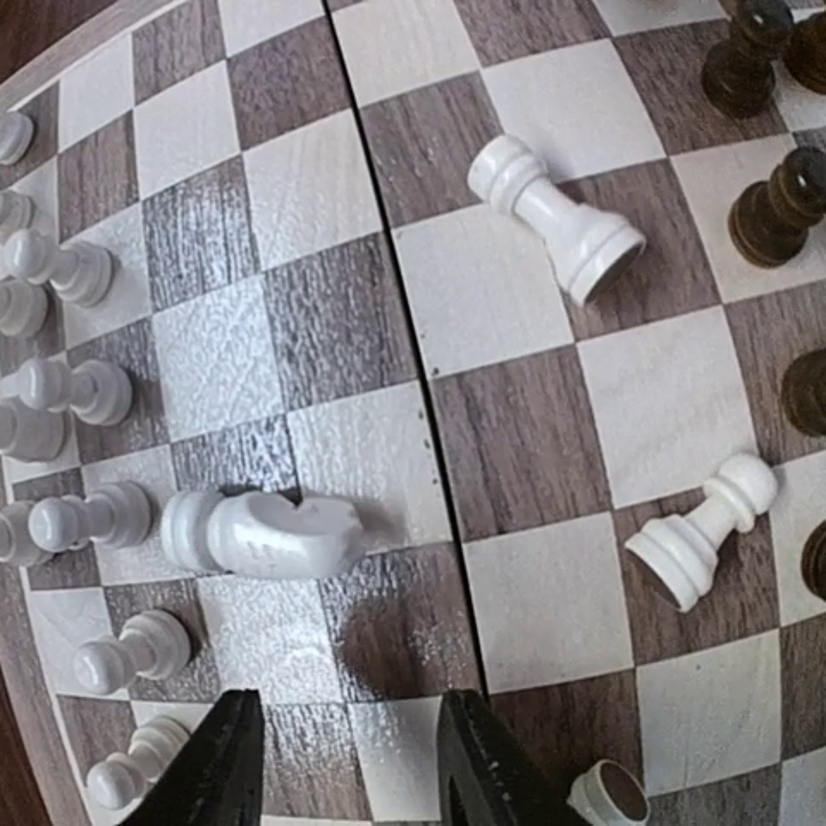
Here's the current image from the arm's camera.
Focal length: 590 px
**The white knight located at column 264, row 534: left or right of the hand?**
Left

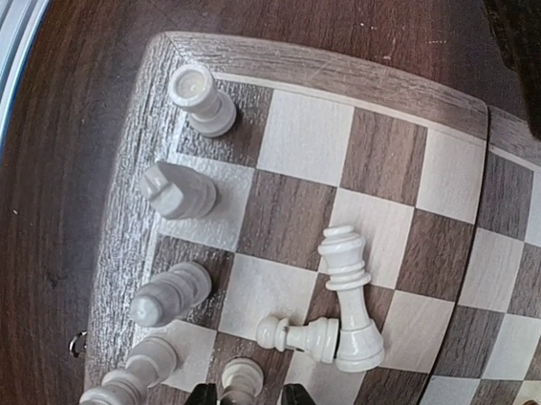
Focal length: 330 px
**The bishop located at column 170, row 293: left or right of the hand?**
Left

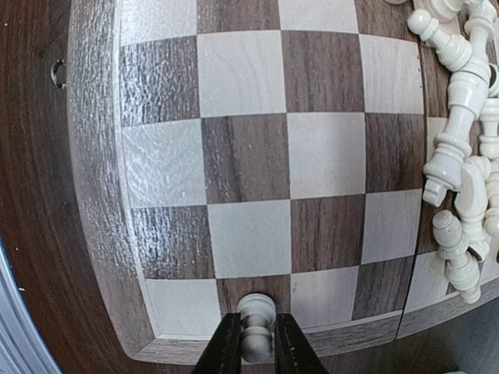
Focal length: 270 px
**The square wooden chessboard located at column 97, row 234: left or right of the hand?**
Left

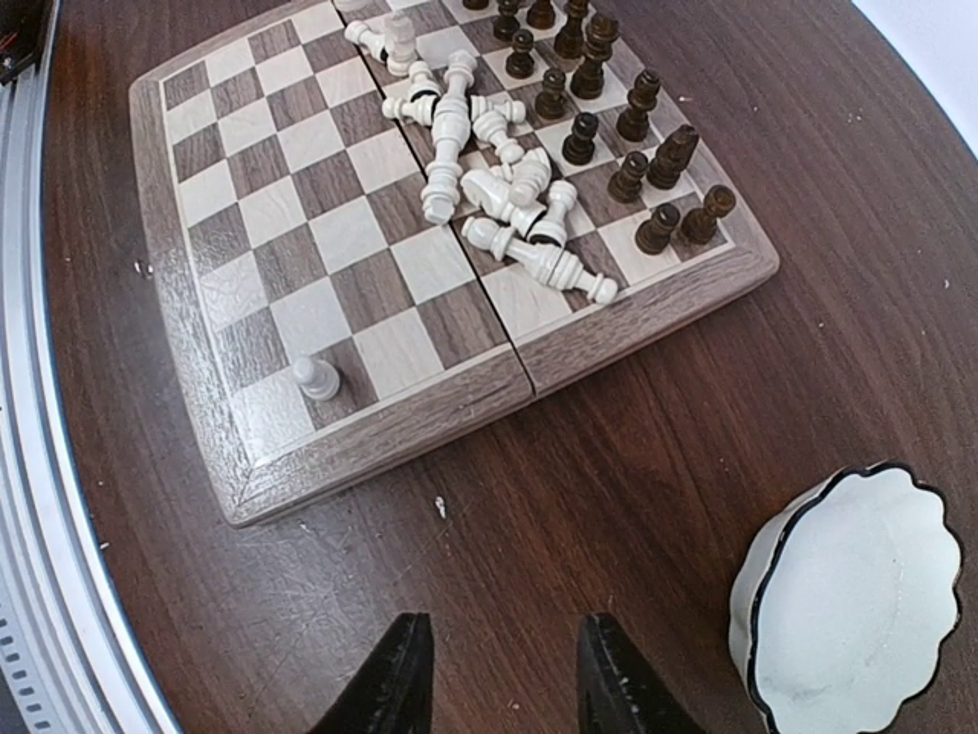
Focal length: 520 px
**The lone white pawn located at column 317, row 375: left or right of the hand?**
Left

